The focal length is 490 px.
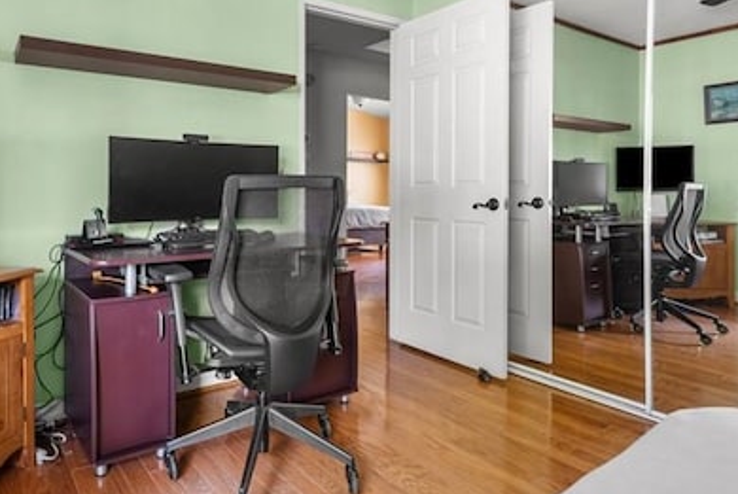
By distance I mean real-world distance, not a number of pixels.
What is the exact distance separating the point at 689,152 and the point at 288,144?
233 cm

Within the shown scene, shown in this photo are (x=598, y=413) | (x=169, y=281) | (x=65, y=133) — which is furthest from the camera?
(x=598, y=413)

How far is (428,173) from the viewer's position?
3248 millimetres

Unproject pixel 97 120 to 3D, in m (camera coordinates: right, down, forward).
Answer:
(-1.33, -0.62, 2.18)

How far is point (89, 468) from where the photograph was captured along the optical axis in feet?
6.00

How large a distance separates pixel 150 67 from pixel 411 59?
70.3 inches

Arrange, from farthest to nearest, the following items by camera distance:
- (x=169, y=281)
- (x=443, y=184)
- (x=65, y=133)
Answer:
(x=443, y=184) > (x=65, y=133) > (x=169, y=281)

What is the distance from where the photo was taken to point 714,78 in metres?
3.19

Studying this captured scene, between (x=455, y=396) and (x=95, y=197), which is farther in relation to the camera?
(x=455, y=396)

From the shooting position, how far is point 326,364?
2455mm

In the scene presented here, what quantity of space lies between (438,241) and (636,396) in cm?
127

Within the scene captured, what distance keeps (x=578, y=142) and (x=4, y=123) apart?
3.24 meters

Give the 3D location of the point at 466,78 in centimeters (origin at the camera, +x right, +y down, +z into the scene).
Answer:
(55, -101, 297)

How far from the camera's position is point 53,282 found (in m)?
2.13

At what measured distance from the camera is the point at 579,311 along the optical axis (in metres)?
3.96

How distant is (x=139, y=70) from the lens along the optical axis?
7.19 feet

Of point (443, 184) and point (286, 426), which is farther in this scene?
point (443, 184)

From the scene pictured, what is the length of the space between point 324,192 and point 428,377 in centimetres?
162

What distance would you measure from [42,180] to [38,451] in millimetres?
1151

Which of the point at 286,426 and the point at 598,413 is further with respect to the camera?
the point at 598,413

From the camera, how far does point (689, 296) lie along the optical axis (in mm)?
4002

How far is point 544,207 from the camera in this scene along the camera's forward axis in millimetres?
3105

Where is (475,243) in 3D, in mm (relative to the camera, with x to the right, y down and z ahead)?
(584, -37, 3005)
